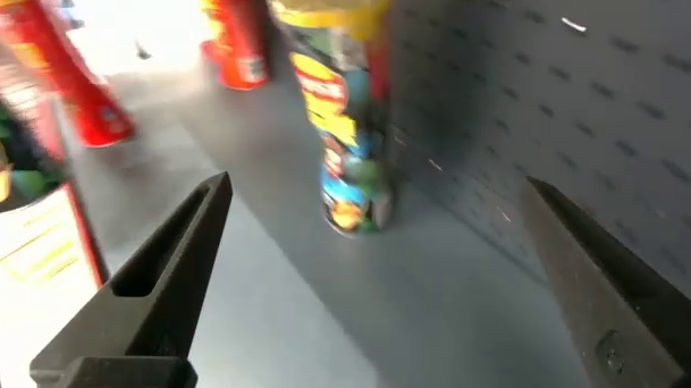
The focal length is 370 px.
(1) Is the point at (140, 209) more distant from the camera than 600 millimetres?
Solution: No
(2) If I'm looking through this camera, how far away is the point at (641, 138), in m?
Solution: 0.211 metres
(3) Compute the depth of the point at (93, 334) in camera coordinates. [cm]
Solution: 6.7 centimetres
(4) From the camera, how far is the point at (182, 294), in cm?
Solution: 8.5 centimetres
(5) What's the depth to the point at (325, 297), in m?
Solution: 0.332 metres
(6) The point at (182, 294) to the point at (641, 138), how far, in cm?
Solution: 24.8 centimetres
